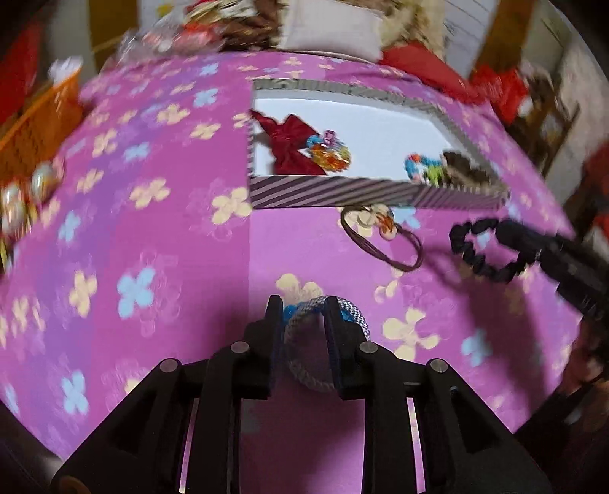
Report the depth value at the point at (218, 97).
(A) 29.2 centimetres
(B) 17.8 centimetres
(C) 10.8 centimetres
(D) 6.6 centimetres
(A) 29.2 centimetres
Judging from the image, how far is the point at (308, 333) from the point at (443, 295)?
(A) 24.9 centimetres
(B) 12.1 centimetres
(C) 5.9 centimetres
(B) 12.1 centimetres
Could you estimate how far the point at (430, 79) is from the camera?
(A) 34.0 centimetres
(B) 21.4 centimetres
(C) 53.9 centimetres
(C) 53.9 centimetres
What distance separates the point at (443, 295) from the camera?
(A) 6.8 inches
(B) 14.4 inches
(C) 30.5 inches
(A) 6.8 inches
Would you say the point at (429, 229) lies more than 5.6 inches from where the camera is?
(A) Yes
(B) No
(A) Yes
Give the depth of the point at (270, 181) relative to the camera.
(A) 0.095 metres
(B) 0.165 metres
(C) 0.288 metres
(B) 0.165 metres
